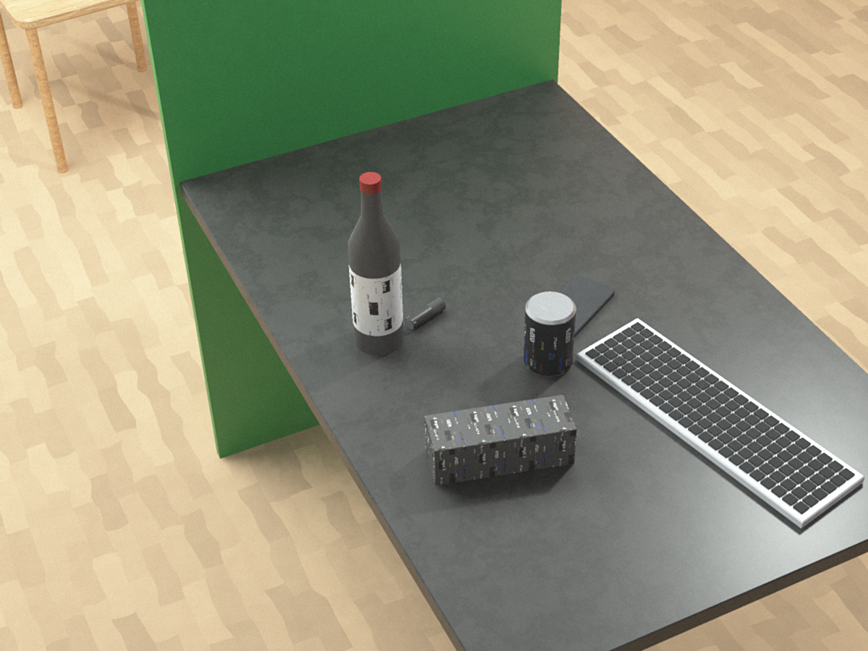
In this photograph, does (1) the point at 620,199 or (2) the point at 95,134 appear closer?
(1) the point at 620,199

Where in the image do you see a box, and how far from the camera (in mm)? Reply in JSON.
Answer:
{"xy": [500, 440], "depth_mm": 1893}

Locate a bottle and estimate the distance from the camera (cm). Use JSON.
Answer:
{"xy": [375, 275], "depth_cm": 202.5}

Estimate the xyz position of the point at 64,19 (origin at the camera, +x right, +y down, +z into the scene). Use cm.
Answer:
(-92.4, -76.5, 349.1)

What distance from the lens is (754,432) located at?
1.967m

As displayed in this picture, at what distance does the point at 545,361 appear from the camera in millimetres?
2062

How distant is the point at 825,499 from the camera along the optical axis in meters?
1.875

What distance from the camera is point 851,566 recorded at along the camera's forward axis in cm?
269.9

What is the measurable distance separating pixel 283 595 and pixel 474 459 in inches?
35.41

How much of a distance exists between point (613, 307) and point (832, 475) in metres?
0.458

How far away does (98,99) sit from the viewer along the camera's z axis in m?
4.030

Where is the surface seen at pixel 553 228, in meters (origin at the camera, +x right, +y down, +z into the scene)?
(0.202, -0.163, 2.362)

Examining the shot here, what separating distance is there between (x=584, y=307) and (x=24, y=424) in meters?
1.421

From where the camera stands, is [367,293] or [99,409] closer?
[367,293]

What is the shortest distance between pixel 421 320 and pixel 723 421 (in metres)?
0.489

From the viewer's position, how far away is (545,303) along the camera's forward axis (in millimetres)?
2044

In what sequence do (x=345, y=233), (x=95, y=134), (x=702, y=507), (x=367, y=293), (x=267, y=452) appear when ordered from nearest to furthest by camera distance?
(x=702, y=507) < (x=367, y=293) < (x=345, y=233) < (x=267, y=452) < (x=95, y=134)

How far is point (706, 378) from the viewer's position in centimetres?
205.3

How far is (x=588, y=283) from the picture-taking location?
2237 millimetres
